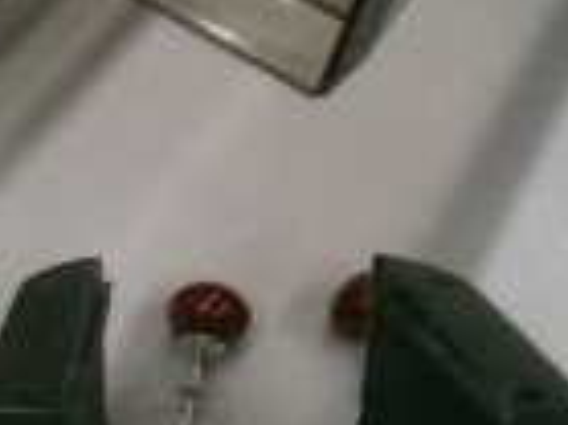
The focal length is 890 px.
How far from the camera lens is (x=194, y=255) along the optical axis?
13.2cm

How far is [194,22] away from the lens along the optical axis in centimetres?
6.3

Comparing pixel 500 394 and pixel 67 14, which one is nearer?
pixel 500 394

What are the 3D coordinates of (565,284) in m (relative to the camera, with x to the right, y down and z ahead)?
(0.042, 0.011, 0.142)

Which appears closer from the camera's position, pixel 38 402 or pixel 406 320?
pixel 38 402

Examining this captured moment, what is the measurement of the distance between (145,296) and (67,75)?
44 millimetres

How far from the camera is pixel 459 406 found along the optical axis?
77mm

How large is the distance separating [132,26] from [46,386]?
0.10 m

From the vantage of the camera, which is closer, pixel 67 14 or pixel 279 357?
pixel 279 357

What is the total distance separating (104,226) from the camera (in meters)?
0.13

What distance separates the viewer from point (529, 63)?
0.17 metres

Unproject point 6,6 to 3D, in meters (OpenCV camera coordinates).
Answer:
(-0.049, -0.036, 0.153)

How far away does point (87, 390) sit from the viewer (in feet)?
0.26

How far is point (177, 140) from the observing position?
144mm

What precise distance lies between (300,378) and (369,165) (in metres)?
0.04

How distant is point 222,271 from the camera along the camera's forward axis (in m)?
0.13

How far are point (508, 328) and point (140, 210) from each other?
6.8 centimetres

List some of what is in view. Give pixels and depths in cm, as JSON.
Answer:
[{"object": "red-headed pin", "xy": [202, 341], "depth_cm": 11.7}]
